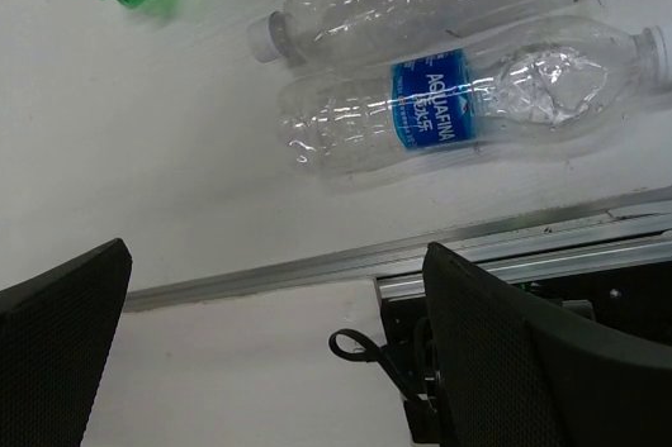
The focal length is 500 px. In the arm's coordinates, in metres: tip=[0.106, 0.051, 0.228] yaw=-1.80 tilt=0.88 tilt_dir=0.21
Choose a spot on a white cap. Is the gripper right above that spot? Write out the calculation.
White cap: pixel (671, 38)
Going straight down, the gripper lands at: (432, 188)
Gap right in the image ≈ 0.124 m
Gap up in the image ≈ 0.086 m
Image right, in the arm's axes = (cos(yaw), sin(yaw)) = (cos(-1.80), sin(-1.80)) = (-0.227, -0.974)
Image up, in the arm's axes = (-sin(yaw), cos(yaw)) = (0.974, -0.227)
Move = gap right · image right + gap up · image up = 0.124 · (-0.227, -0.974) + 0.086 · (0.974, -0.227) = (0.056, -0.140) m
Target = tip + move = (0.106, 0.051) + (0.056, -0.140) = (0.162, -0.089) m
Distance to move = √(0.056² + (-0.140)²) = 0.151 m
Lined up (within 0.02 m)? 0.151 ≥ 0.02, so no
